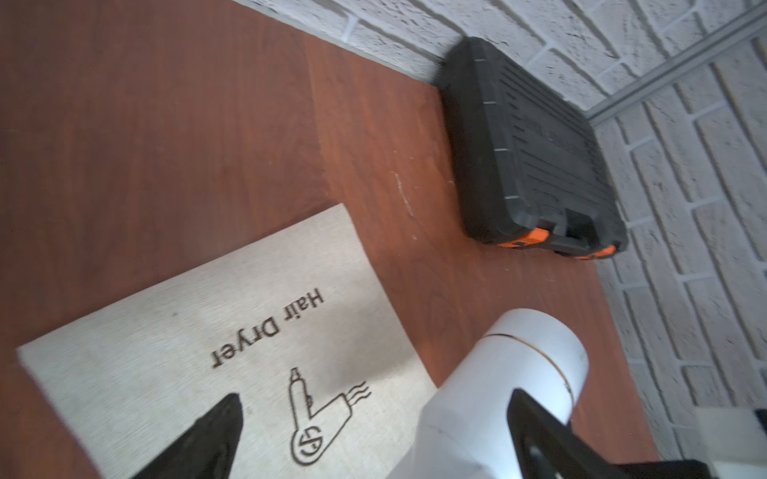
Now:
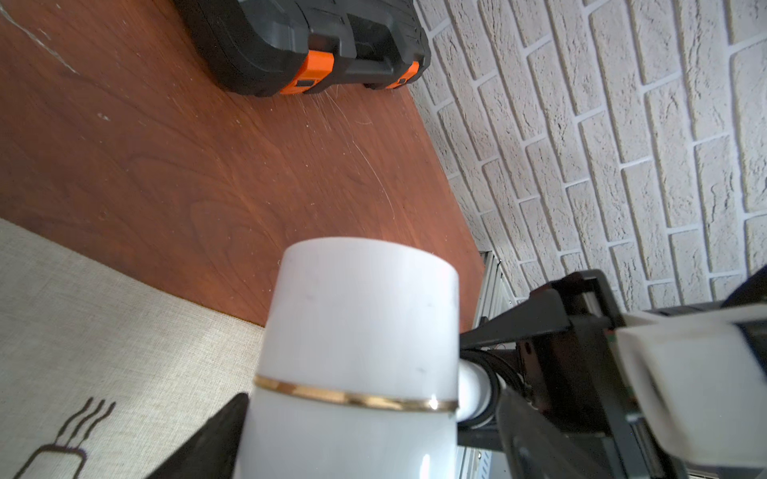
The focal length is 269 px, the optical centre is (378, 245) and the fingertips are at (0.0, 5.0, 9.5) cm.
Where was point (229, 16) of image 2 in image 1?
[495, 203]
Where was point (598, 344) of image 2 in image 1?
out of view
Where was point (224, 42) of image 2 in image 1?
[485, 215]
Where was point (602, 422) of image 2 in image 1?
out of view
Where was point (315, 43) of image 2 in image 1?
[540, 224]
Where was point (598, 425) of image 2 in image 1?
out of view
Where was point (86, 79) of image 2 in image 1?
[414, 219]
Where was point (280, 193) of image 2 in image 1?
[479, 309]
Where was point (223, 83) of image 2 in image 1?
[469, 232]
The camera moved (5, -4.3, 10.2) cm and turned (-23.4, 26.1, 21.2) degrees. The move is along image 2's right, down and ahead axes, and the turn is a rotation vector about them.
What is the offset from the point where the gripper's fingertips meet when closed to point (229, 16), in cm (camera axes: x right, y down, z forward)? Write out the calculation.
Match in image 1: (495, 203)
Lens distortion: small
With the camera's turn undone = (495, 203) rotated by (23.4, -26.1, -21.2) degrees = (328, 62)
Shift in x = 328 - 229 = 99 px
Pixels from centre = 328 - 378 = -50 px
Depth = (focal length * move right - pixels from centre * move ahead) / shift = (269 * 5 - (-50) * 10.2) / 99 = (1345 - (-510)) / 99 = 1855 / 99 = 18.7 cm
Right of the camera ~ -10.4 cm
Down from the camera ~ -15.0 cm
Offset = (right, down, depth) - fingertips = (-10.4, -15.0, 18.7) - (0.0, 5.0, 9.5) = (-10.4, -20.0, 9.2) cm
Would closing now pinch that exact spot? no
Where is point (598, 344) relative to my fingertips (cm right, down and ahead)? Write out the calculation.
Match in image 1: out of view, so can't triangulate
Depth by eye ~ 14.3 cm
Right of the camera ~ 11.7 cm
Down from the camera ~ 4.9 cm
Offset = (right, down, depth) - fingertips = (11.7, 4.9, 14.3) - (0.0, 5.0, 9.5) = (11.7, -0.1, 4.8) cm
Would closing now pinch that exact spot? no
